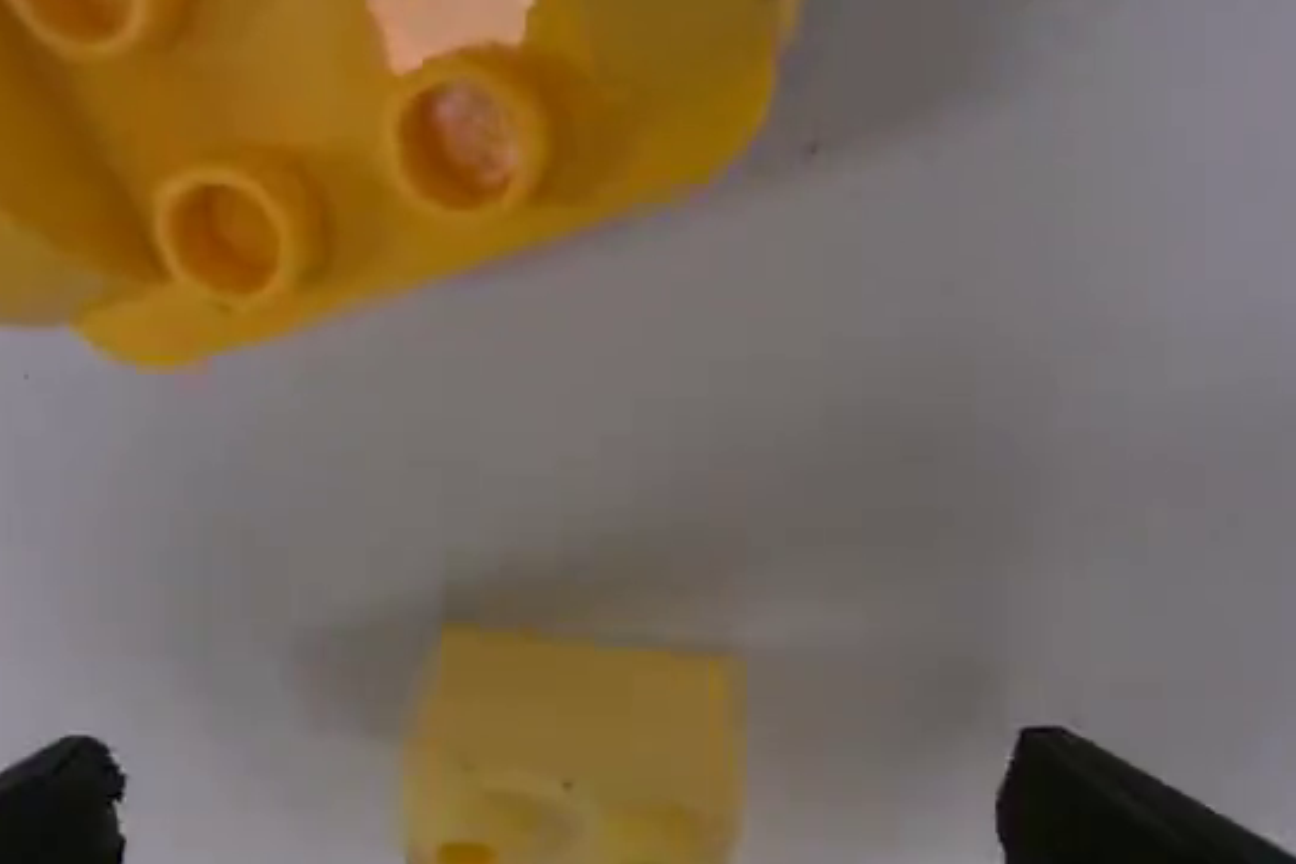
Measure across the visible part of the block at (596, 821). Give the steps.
Actual size: about 3.1 cm
Edge pixels: (404, 799), (735, 838)
Size in the image = sqrt((735 - 404)^2 + (838 - 799)^2) = 333 px
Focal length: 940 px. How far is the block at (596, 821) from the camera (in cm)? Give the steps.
Distance from the camera = focal length * actual size / size in the image = 940 * 3.1 / 333 = 8.8 cm
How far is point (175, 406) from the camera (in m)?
0.092
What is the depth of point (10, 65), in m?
0.053
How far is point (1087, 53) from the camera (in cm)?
6.6
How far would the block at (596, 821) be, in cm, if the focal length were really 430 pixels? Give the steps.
Distance from the camera = focal length * actual size / size in the image = 430 * 3.1 / 333 = 4.0 cm
